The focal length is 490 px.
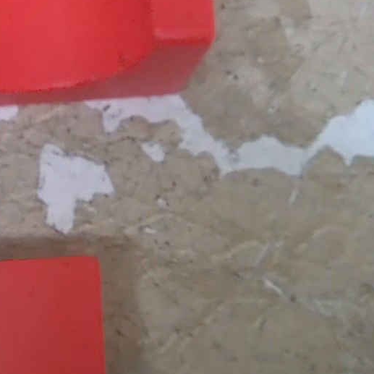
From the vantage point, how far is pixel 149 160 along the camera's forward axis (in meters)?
0.10

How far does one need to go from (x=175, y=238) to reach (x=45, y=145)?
0.03m

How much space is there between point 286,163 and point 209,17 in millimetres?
42

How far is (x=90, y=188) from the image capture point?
0.10 meters

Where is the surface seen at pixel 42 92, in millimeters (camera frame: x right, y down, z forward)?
(-28, -17, 91)

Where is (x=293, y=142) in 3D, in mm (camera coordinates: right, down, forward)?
(21, -9, 113)

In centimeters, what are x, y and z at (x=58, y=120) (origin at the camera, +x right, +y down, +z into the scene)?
(-2.8, -1.3, 10.1)

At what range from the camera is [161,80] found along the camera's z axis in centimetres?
9.6

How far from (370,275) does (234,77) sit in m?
0.05

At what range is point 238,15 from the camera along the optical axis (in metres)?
0.11

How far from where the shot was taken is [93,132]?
0.10 meters

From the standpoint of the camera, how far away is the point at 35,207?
0.320ft

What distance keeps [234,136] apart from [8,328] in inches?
2.37

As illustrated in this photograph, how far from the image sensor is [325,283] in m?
0.11

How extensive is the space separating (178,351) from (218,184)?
0.112 feet

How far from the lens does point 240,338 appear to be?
0.346 feet

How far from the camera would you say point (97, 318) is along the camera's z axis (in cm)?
8.4
